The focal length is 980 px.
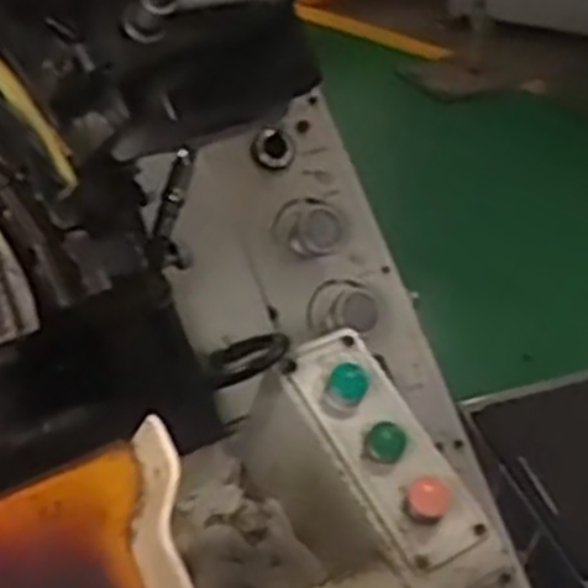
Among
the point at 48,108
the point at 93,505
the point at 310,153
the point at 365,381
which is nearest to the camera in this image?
the point at 48,108

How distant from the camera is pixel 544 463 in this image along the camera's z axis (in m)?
1.257

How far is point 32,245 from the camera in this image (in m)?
0.561

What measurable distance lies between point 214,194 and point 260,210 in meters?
0.068

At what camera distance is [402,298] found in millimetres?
1140

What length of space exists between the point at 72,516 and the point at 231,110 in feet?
0.952

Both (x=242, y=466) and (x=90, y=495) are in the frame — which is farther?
(x=242, y=466)

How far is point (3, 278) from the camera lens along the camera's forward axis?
55.2 cm

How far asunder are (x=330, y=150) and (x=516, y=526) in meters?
0.526

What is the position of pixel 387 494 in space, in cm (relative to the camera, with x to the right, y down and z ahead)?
(7.6, 16.4, 80.4)

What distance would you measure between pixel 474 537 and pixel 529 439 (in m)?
0.525

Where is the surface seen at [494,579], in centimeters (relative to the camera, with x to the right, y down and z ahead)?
(15.9, 22.7, 77.8)

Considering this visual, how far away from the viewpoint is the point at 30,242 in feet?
1.840

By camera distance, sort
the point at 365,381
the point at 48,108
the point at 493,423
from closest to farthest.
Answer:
1. the point at 48,108
2. the point at 365,381
3. the point at 493,423

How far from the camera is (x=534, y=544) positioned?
1217mm

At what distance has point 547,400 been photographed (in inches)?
52.51

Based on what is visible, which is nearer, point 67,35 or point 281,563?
point 67,35

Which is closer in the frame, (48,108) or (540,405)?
(48,108)

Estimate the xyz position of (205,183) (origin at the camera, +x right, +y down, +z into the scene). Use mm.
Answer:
(-90, -113, 1008)

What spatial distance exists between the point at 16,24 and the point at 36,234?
0.121 meters

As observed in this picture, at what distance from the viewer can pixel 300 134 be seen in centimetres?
111.1

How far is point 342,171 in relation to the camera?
1.122m

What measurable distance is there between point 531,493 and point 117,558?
71.1 cm
